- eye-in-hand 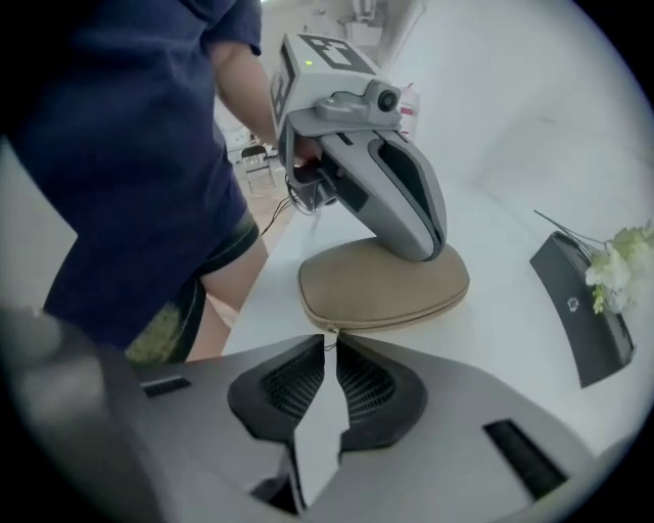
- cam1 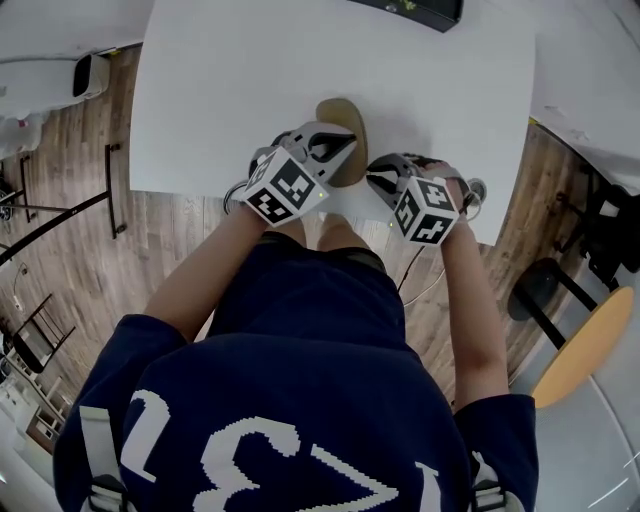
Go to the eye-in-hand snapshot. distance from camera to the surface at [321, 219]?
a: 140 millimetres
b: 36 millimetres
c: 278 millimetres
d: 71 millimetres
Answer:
c
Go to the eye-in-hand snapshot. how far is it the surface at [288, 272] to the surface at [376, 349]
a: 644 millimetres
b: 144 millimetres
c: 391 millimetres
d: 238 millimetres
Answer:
b
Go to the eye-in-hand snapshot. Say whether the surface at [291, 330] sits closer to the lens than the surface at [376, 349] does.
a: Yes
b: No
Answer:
b
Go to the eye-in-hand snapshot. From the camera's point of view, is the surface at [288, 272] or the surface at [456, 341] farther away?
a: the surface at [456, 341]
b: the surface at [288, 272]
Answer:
b
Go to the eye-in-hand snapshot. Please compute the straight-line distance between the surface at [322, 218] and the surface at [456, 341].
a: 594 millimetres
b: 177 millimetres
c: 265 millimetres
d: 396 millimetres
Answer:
c
